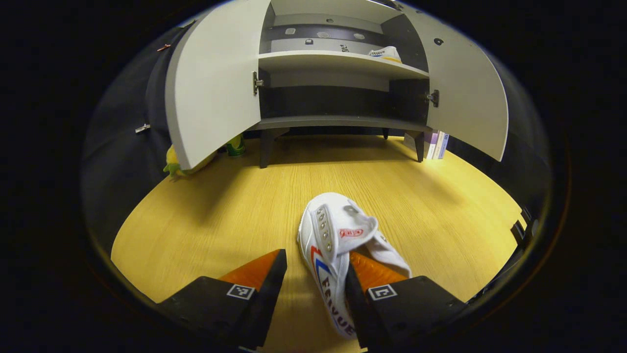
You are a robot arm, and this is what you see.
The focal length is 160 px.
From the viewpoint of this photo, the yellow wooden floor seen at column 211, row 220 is twenty-two centimetres away.
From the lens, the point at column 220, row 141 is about sixteen centimetres away.
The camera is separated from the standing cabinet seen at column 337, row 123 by thirty-three centimetres.
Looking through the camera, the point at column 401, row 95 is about forty-four centimetres away.
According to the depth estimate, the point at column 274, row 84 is forty-nine centimetres from the camera.
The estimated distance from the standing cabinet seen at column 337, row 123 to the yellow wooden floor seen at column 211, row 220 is thirty-four centimetres.
